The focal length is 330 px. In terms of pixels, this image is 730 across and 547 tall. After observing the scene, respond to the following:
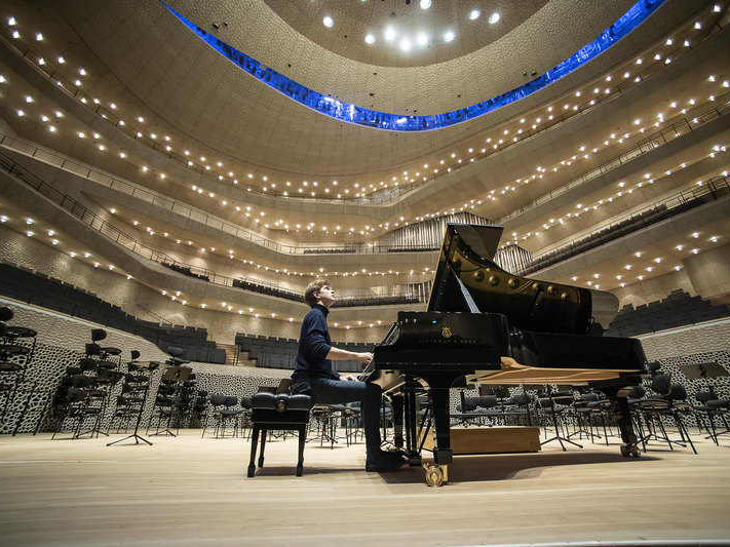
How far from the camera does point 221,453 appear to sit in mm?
4117

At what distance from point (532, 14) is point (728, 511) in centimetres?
1746

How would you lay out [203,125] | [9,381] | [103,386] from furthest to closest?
[203,125]
[103,386]
[9,381]

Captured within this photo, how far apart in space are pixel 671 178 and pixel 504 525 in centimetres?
1778

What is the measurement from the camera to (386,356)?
6.64 feet

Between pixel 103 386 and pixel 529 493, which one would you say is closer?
pixel 529 493

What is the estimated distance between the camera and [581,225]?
1589 centimetres

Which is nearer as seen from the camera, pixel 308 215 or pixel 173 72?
pixel 173 72

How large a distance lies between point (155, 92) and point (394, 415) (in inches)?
659

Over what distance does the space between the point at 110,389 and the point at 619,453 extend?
30.5 feet

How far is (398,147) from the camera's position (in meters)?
17.3

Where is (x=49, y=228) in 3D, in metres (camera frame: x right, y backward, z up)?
(-10.34, -11.21, 1.49)

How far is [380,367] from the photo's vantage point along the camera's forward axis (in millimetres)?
1991

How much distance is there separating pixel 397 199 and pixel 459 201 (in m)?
3.36

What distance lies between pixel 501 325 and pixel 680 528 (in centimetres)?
123

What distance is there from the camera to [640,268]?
13074mm

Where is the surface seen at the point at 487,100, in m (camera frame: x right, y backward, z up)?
(5.83, -15.77, 8.26)

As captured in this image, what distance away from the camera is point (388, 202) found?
62.1 ft

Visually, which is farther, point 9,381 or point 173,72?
point 173,72

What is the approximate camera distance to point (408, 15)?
44.3 ft

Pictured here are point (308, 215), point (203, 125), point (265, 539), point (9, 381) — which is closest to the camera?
point (265, 539)

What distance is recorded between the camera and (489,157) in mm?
15836

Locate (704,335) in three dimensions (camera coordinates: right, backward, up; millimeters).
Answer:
(8386, -8066, -1516)
